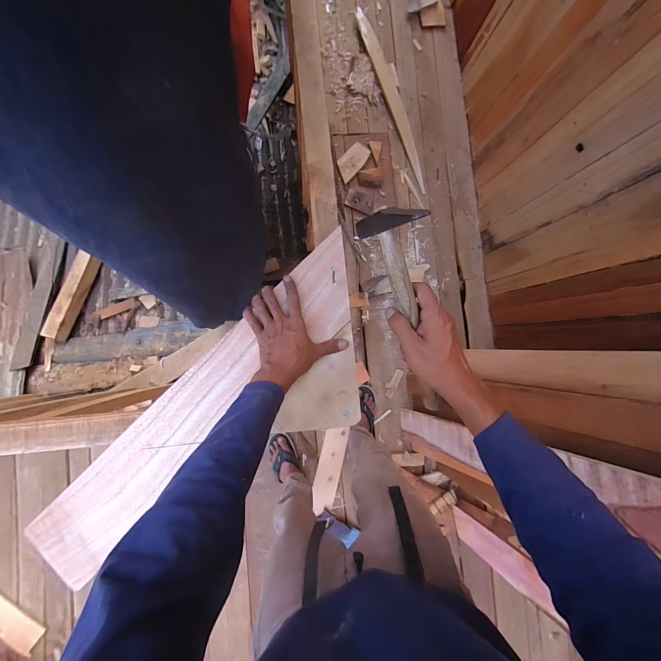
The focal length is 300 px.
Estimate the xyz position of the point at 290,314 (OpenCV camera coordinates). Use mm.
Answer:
(-59, -24, 450)

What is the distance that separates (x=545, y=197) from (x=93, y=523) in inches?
54.50

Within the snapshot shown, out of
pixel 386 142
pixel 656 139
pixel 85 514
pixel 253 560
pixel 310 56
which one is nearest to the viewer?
pixel 85 514

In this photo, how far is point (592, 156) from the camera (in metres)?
0.823

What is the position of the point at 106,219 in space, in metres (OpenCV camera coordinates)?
(-0.276, -0.137, 0.372)

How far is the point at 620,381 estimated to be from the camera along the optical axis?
58.9 centimetres

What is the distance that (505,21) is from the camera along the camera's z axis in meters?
1.098

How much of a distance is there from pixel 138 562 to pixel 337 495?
3.613ft

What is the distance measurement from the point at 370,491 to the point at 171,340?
125.0 centimetres

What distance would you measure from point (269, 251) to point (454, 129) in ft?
3.472

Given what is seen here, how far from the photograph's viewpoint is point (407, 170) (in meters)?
1.309

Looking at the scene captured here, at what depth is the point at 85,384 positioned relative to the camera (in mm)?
1479

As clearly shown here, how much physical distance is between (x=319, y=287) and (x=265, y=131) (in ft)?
5.772

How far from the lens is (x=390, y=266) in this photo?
346mm

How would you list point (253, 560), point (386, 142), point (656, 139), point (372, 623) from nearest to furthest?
point (372, 623) → point (656, 139) → point (253, 560) → point (386, 142)

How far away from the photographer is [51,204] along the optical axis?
319 mm

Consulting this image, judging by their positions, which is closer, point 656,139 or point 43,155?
point 43,155

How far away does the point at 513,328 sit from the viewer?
3.841 ft

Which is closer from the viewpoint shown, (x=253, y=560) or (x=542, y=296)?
(x=542, y=296)

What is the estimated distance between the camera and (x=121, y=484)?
1.473 ft

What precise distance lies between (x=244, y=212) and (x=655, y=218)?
934mm

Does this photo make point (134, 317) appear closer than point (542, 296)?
No

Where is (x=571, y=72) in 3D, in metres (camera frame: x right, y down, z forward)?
(0.689, -0.737, 0.861)
